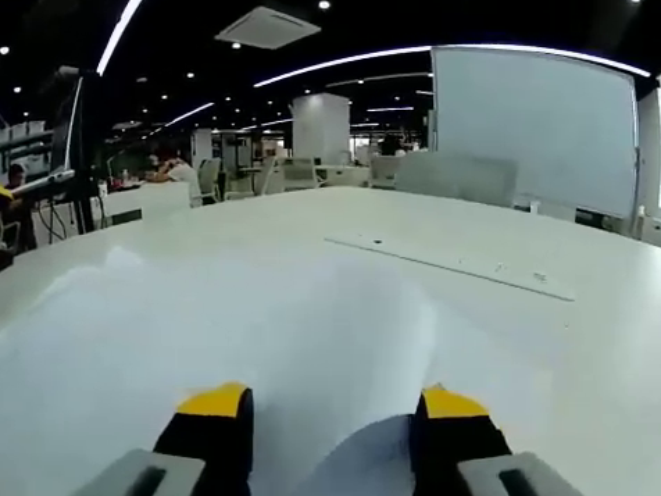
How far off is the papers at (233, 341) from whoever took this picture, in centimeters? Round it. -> Approximately 16 cm.
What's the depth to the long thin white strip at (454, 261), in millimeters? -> Approximately 299 mm.
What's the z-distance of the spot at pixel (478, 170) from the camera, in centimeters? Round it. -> Estimated at 85 cm.
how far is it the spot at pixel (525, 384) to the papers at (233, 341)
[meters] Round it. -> Roughly 0.17 m in a straight line.
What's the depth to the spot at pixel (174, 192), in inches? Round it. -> The depth is 73 in.
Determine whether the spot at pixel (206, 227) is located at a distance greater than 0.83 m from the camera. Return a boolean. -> false
